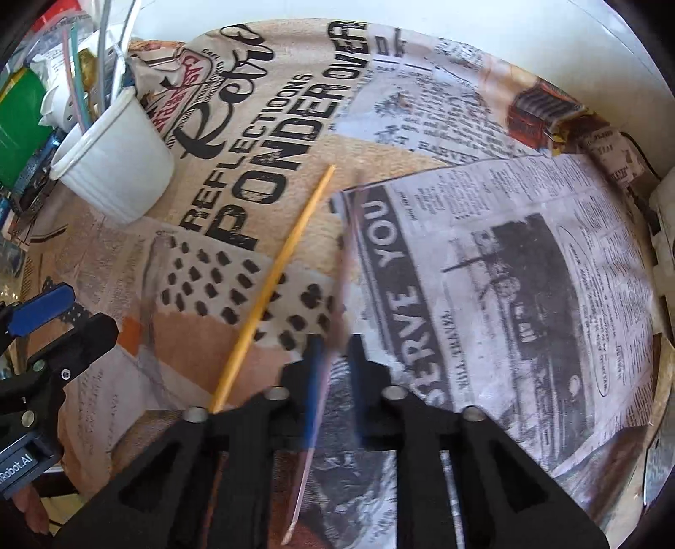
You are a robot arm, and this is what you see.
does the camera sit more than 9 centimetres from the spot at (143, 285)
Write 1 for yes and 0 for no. 1
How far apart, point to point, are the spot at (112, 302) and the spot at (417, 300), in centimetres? 21.4 centimetres
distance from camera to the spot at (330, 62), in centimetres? 22.6 centimetres
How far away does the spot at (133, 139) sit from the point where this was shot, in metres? 0.125 metres
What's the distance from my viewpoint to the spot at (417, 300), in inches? 5.1 inches
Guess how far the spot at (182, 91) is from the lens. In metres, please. 0.249 metres
